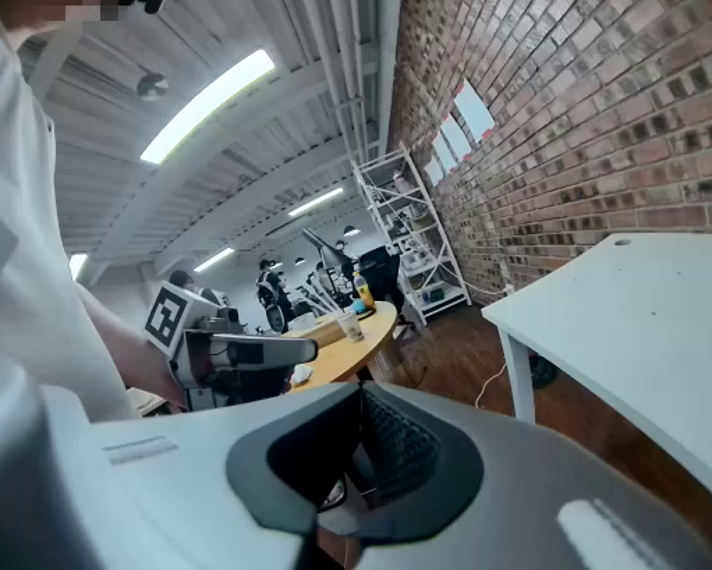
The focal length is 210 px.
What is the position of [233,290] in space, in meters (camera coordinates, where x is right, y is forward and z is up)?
(-2.858, 4.543, -0.137)

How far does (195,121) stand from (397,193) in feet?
6.725

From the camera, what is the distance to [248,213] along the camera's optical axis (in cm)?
392.9

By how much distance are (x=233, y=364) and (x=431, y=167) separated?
2127 mm

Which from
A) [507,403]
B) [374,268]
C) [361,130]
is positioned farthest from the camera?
[361,130]

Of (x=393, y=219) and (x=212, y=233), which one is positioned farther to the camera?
(x=212, y=233)

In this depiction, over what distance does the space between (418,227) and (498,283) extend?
1048 mm

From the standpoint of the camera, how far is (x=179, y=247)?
3.775 meters

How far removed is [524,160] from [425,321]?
1876 mm

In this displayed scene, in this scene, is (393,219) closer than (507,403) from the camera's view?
No

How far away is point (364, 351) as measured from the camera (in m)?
0.632

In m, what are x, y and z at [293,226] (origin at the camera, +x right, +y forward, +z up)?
(-1.368, 4.405, 1.270)

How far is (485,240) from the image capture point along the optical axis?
1417 millimetres

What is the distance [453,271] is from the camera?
230.1 cm

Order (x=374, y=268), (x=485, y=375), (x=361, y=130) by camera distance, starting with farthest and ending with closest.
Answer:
1. (x=361, y=130)
2. (x=374, y=268)
3. (x=485, y=375)

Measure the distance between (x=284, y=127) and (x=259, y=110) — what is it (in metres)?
0.852

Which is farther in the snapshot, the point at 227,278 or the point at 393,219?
the point at 227,278

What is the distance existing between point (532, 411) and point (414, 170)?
2296 millimetres

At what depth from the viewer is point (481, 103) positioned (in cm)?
75.4

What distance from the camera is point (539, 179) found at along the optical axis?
67.9 centimetres

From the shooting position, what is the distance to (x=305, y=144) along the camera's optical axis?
9.864ft

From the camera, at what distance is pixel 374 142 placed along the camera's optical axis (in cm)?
309.0

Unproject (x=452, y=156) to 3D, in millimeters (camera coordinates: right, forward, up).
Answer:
(698, 1310, 936)
